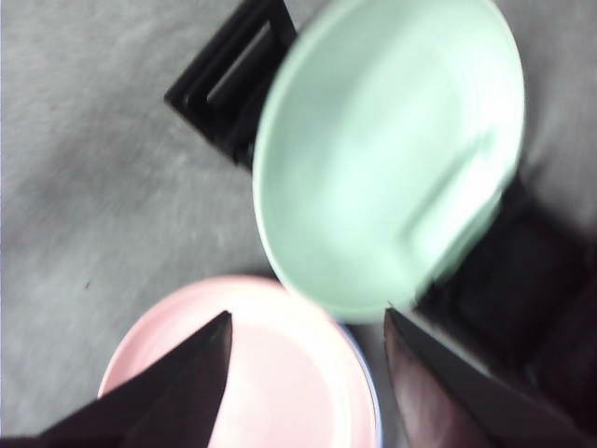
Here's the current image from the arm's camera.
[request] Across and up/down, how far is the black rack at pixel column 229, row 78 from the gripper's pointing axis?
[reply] 5.7 cm to the left, then 5.9 cm up.
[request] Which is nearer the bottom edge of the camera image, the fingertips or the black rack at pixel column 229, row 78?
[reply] The fingertips.
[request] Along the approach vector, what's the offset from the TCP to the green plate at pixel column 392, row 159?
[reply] Around 16.1 cm.
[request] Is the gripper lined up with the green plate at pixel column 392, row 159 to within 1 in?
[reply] No.
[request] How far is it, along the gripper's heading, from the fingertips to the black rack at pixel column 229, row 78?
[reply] Around 22.6 cm.
